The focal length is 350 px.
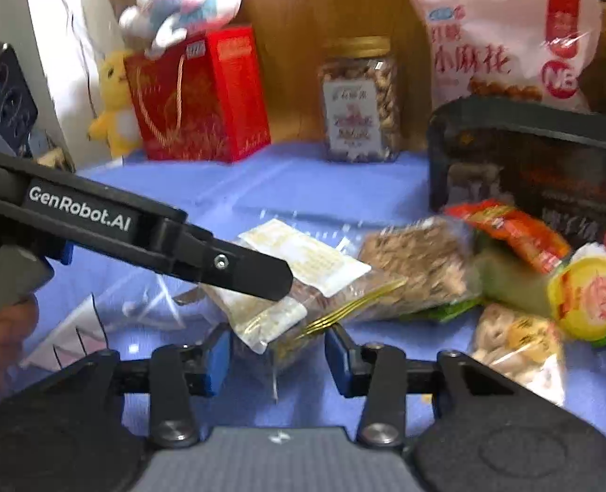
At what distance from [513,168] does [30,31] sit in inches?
38.18

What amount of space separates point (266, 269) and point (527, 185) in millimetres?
212

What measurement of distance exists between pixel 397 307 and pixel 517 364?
0.067 m

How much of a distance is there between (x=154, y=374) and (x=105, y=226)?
0.047 metres

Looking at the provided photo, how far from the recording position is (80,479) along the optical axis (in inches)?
1.43

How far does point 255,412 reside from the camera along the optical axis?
0.514 feet

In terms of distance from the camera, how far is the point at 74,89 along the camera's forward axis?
65.5 centimetres

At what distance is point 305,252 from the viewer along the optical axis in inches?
6.82

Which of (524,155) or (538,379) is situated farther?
(524,155)

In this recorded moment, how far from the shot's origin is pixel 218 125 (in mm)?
461

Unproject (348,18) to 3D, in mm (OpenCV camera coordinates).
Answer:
(69, -316, 411)

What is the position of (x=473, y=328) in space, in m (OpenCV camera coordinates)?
(0.096, 0.045, 0.176)

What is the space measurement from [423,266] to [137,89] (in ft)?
1.720

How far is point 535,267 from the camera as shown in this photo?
0.164 m

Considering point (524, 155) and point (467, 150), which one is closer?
point (524, 155)

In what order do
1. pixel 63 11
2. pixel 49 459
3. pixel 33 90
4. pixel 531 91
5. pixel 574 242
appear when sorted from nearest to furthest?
pixel 49 459 → pixel 574 242 → pixel 531 91 → pixel 63 11 → pixel 33 90

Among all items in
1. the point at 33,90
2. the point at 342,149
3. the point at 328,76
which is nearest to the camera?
the point at 328,76

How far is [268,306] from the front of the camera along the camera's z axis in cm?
14.2

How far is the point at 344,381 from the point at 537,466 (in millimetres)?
63

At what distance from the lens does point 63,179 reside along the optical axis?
8.2 centimetres

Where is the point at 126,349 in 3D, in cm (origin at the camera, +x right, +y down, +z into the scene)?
(-11.2, 6.7, 19.8)

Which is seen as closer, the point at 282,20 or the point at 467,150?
the point at 467,150

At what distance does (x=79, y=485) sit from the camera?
0.035 m
